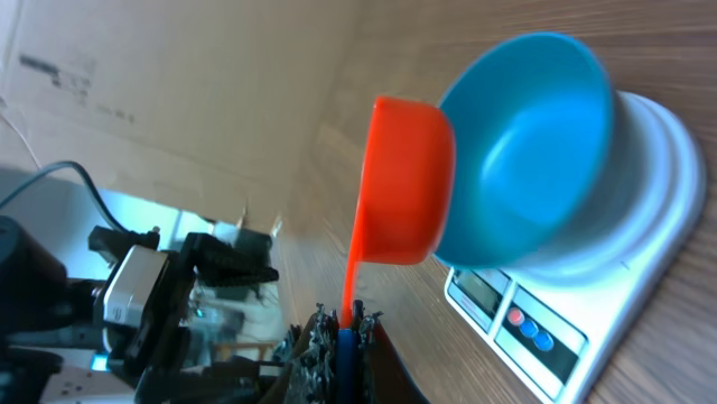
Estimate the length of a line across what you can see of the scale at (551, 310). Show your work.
True span: about 19.8 cm
Opposite edges: (497, 355), (695, 145)
Span in the image = sqrt((695 - 497)^2 + (355 - 145)^2) = 289 px
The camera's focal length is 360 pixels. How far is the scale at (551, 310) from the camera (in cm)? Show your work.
Depth = focal length * true span / span in the image = 360 * 19.8 / 289 = 24.7 cm
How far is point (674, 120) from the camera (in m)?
0.225
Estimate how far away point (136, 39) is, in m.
0.797
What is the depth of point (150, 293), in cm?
23.9
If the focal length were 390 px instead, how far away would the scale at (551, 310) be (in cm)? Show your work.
Depth = focal length * true span / span in the image = 390 * 19.8 / 289 = 26.7 cm
